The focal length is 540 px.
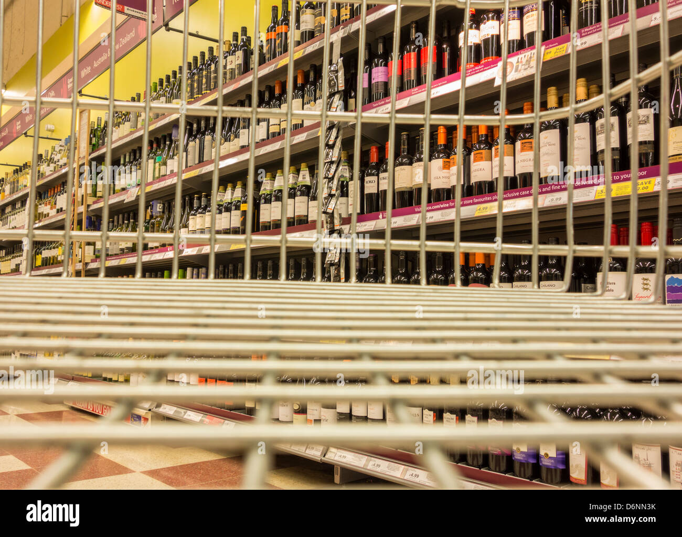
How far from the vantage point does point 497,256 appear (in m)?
1.08

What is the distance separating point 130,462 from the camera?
2.83m

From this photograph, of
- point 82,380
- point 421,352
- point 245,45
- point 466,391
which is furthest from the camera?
point 82,380

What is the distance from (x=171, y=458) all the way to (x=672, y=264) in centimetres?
254

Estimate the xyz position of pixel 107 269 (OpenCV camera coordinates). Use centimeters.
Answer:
(-222, 1, 511)

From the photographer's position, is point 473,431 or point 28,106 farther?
point 28,106

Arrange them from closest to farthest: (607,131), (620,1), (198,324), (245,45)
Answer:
(198,324), (607,131), (620,1), (245,45)

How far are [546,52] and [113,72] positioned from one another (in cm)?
128

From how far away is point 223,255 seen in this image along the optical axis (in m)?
3.68

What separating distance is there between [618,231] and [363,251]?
109cm

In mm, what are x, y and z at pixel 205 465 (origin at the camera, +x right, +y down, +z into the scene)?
(-704, 1023, 2783)

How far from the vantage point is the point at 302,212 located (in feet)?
9.38

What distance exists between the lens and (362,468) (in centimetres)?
217

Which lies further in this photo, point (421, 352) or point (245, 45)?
point (245, 45)

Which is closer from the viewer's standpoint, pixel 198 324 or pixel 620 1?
pixel 198 324

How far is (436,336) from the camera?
0.40 m

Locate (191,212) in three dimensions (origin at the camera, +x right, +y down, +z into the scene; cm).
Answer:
(-113, -43, 405)

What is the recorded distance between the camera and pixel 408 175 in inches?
91.8

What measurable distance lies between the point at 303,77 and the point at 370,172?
96cm

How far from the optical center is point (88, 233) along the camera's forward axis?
1085 mm

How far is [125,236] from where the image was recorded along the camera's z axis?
1.11m

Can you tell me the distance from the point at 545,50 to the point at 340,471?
2006mm

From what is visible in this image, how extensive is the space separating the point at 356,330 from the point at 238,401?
7.6 inches
